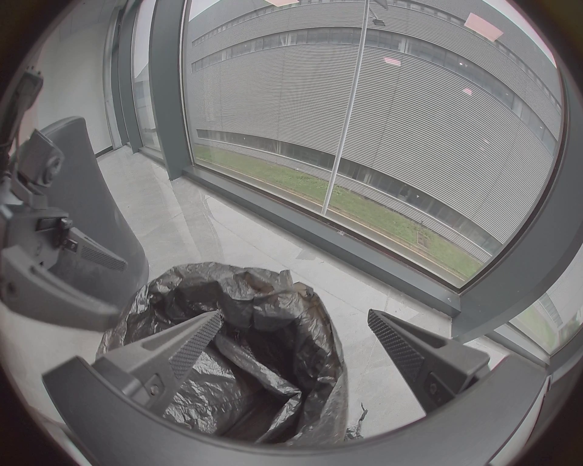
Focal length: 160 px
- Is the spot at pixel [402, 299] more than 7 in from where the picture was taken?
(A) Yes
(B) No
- (A) Yes
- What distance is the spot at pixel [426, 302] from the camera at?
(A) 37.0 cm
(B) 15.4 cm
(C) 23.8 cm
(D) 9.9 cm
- (A) 37.0 cm
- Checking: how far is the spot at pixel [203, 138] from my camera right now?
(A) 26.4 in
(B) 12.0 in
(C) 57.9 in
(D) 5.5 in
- (A) 26.4 in
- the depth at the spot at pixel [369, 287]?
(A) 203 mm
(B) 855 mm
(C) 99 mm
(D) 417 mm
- (D) 417 mm
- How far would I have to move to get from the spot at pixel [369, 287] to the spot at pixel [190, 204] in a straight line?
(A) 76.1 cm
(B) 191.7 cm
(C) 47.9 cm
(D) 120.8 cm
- (A) 76.1 cm
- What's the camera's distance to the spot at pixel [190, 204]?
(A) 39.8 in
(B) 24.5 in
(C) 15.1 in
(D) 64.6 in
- (B) 24.5 in
